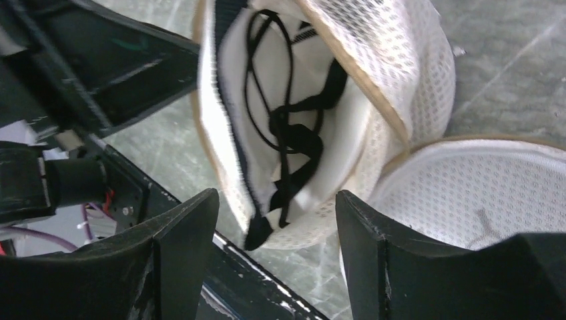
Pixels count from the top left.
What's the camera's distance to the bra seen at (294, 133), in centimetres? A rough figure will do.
21

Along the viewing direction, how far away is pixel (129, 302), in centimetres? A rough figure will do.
7

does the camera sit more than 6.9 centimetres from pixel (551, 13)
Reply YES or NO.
YES.

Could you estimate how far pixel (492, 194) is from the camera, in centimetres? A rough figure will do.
18

